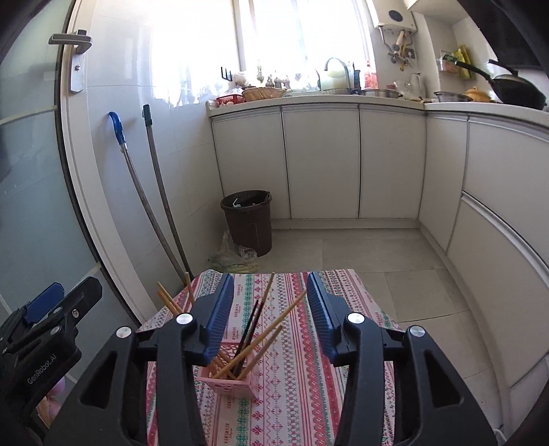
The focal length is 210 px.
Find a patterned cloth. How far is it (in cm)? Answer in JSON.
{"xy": [290, 380], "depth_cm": 29.3}
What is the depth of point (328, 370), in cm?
30.0
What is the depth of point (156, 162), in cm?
55.3
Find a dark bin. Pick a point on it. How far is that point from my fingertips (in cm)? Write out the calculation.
Where the fingertips would meet: at (272, 285), depth ≈ 12.9 cm
Dark bin: at (248, 222), depth ≈ 97.0 cm
Forward = object depth - fingertip depth = 97.0 - 12.9 = 84.1 cm
Right of the fingertips ≈ -10.1 cm
Down from the fingertips ≈ -5.9 cm
Straight-line distance = √(forward² + right² + down²) = √(84.1² + (-10.1)² + (-5.9)²) = 84.9 cm
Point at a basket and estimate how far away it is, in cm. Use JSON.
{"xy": [256, 93], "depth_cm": 100.6}
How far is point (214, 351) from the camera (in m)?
0.063
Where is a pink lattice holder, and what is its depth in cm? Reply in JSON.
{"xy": [244, 389], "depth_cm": 23.9}
